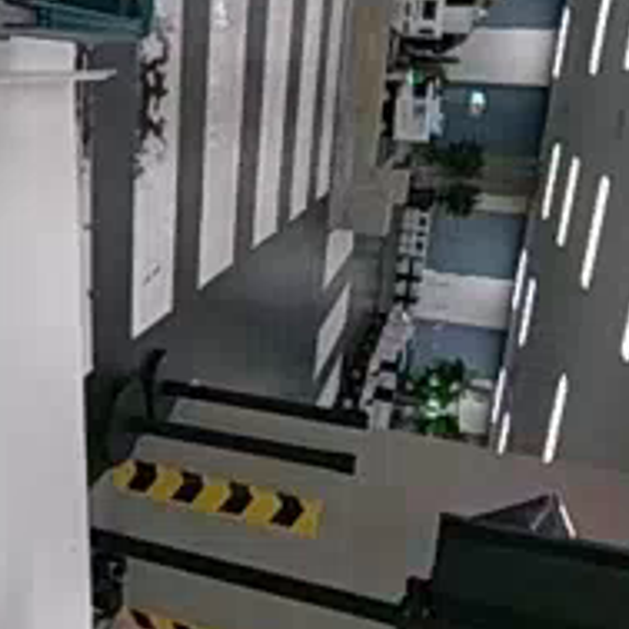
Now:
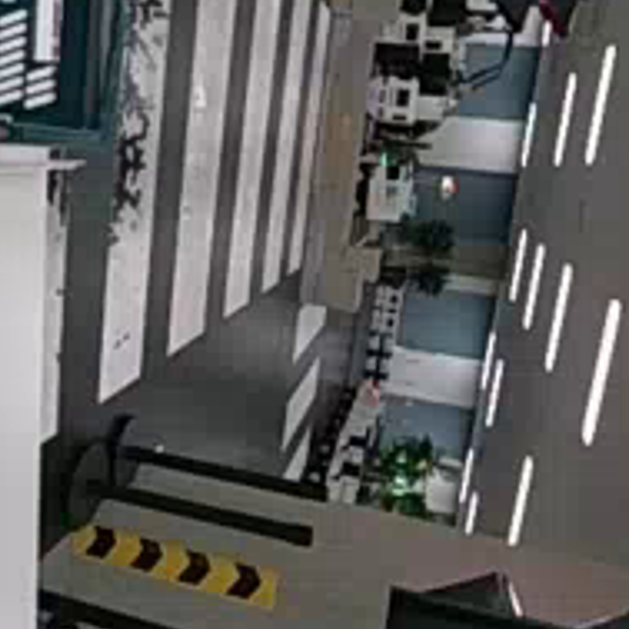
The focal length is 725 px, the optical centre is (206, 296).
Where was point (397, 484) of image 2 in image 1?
[430, 406]
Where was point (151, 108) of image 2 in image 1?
[170, 29]
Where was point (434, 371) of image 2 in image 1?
[464, 292]
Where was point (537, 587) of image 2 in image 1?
[583, 506]
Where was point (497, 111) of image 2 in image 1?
[528, 18]
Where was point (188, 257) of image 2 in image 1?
[214, 186]
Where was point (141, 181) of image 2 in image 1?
[164, 108]
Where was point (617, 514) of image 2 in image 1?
out of view
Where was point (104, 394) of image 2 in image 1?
[137, 329]
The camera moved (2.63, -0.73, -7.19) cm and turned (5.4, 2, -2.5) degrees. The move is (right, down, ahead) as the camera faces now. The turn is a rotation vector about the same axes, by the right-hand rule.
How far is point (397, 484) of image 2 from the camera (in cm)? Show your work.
Same point in image 1: (430, 406)
Lens distortion: small
With the camera's turn undone = (430, 406) rotated by (-5.4, -2, 2.5) degrees = (400, 485)
Shift in x = 400 − 397 = 3 px, too small to triangulate
Depth by eye ≈ 1060.4 cm
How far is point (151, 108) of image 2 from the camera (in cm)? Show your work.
Same point in image 1: (170, 29)
Lens distortion: small
With the camera's turn undone = (170, 29) rotated by (-5.4, -2, 2.5) degrees = (156, 102)
Shift in y = 102 − 108 = -6 px, too small to triangulate
Depth by eye ≈ 284.6 cm
